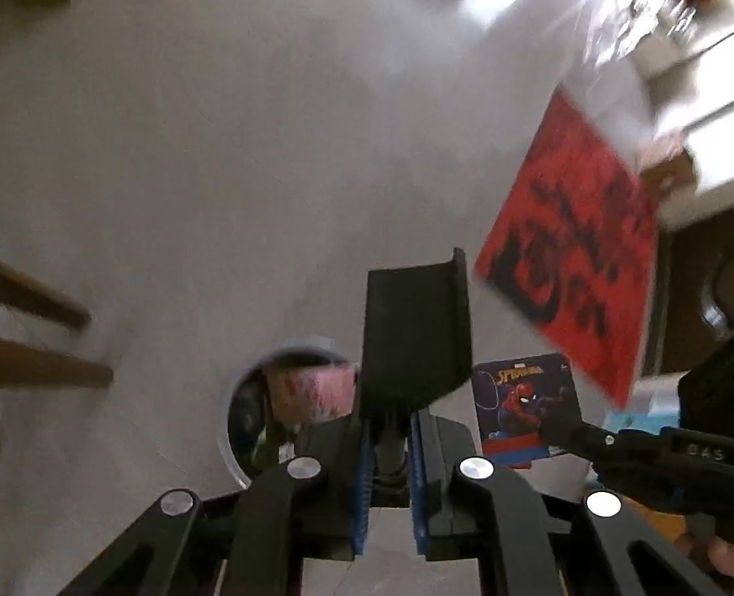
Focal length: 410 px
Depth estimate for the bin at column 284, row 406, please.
0.55 metres.

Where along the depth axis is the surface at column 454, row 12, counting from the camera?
1.32 metres.

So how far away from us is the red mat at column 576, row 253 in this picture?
1.20 metres.

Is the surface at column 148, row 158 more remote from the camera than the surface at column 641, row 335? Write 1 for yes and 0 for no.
0

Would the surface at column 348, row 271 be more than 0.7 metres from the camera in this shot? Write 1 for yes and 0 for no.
1

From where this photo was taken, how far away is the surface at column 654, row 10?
1.99 metres.

